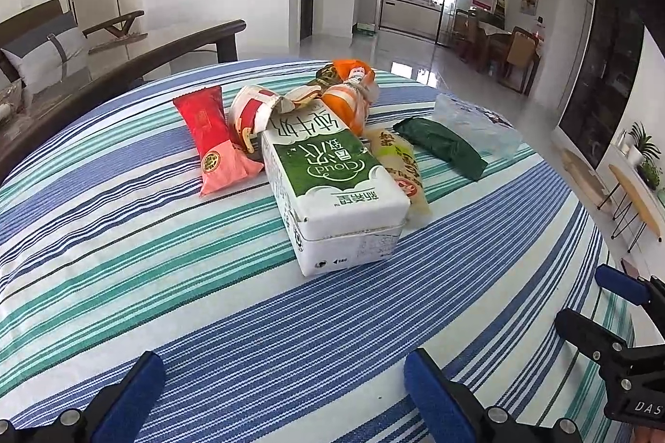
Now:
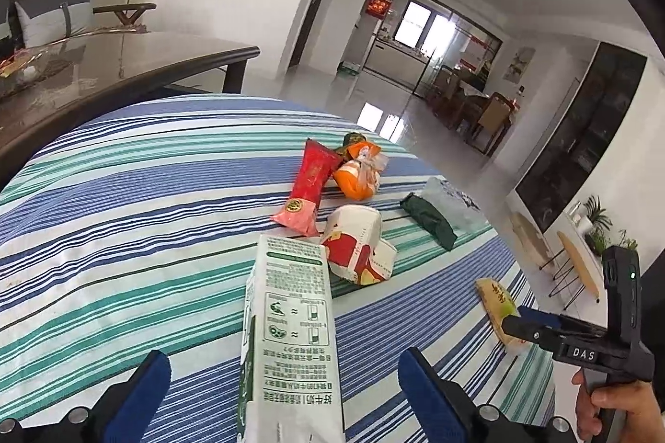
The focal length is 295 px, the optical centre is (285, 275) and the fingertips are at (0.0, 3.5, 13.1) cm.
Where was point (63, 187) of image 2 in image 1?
[16, 206]
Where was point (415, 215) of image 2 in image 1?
[420, 140]
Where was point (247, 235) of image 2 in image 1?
[167, 206]
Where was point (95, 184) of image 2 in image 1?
[38, 195]
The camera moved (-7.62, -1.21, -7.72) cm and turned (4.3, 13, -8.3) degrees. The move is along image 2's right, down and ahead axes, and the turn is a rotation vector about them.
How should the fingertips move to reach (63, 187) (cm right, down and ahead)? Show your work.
Match in image 1: (16, 206)
Lens distortion: too large to triangulate
Depth ≈ 20.7 cm
Right of the camera ≈ -20.5 cm
Down from the camera ≈ -8.1 cm
From the fingertips = (right, down, depth) − fingertips = (-20.5, -8.1, 20.7) − (0.0, 3.5, 13.1) = (-20.5, -11.6, 7.6) cm
Would closing now pinch that exact spot? no
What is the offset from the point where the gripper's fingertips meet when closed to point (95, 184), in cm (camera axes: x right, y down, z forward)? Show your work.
Match in image 1: (38, 195)
Lens distortion: too large to triangulate
Depth ≈ 21.9 cm
Right of the camera ≈ -17.4 cm
Down from the camera ≈ -8.3 cm
From the fingertips = (right, down, depth) − fingertips = (-17.4, -8.3, 21.9) − (0.0, 3.5, 13.1) = (-17.4, -11.8, 8.8) cm
Would closing now pinch that exact spot? no
